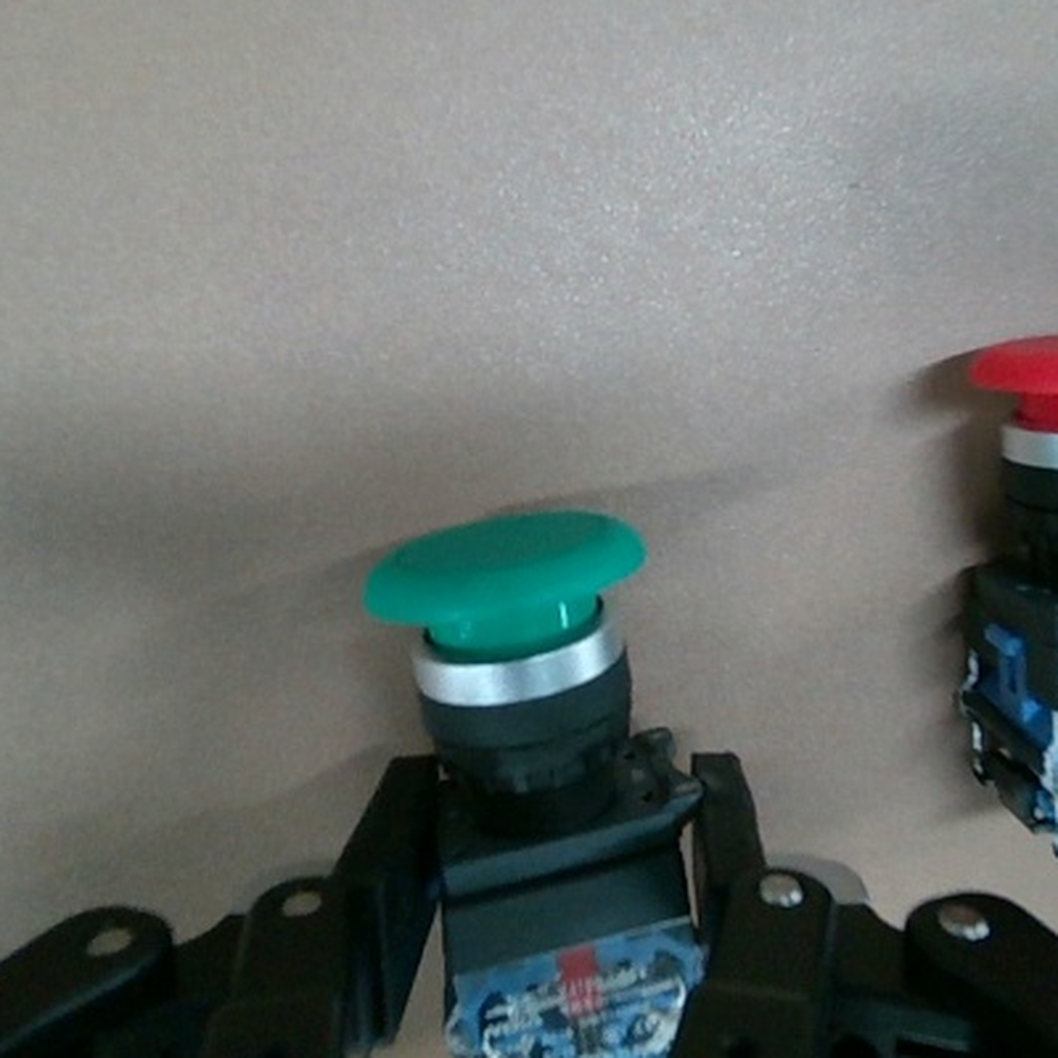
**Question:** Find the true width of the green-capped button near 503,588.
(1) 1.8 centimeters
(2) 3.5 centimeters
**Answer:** 2

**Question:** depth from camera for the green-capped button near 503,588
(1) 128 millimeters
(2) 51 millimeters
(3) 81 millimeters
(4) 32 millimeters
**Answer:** 1

